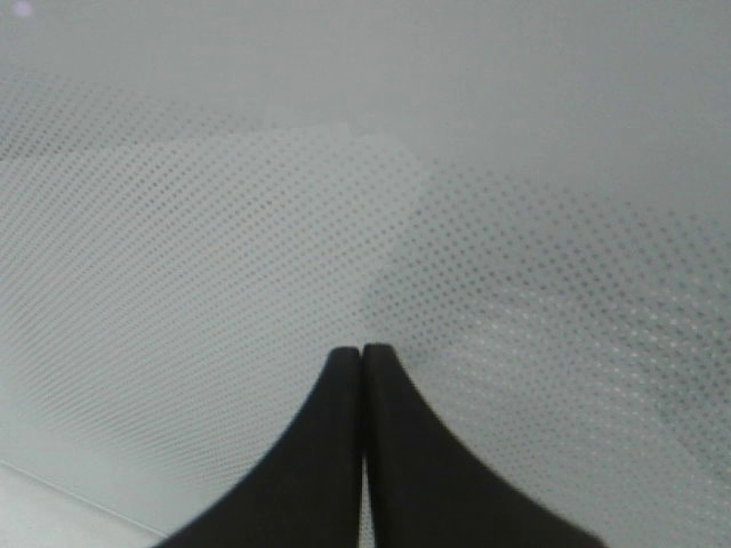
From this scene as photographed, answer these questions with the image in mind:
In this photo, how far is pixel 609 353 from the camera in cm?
16.3

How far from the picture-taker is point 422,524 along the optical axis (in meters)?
0.061

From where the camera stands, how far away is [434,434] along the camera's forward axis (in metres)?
0.085

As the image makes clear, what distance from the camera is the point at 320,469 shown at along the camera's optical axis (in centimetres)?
7.5

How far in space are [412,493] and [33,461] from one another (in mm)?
268

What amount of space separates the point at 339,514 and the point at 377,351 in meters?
0.051

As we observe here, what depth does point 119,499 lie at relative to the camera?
259mm

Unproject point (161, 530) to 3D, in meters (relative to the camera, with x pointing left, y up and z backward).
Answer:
(0.091, -0.127, -0.256)

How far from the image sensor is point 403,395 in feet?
0.313

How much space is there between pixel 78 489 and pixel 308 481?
0.810 feet

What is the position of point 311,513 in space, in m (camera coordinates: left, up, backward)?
(0.006, -0.030, -0.064)

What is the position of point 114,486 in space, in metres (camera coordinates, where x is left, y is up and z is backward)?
(0.112, -0.108, -0.257)

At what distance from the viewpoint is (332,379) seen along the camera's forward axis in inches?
4.01

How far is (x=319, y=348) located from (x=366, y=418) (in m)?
0.097

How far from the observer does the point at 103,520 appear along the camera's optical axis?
0.259 metres

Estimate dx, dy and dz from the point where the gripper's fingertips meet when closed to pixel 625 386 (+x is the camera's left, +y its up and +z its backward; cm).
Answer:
(-7.6, -0.8, -4.3)

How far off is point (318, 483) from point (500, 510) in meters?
0.022

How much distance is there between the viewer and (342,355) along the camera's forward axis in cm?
11.1
